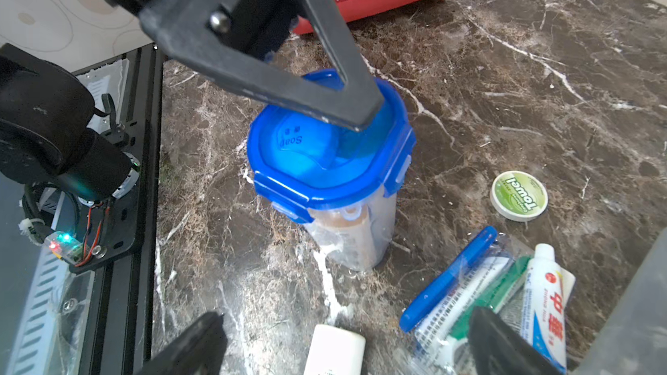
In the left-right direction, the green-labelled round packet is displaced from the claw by 159 millimeters to the right.
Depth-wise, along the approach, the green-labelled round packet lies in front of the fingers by 152 millimeters.
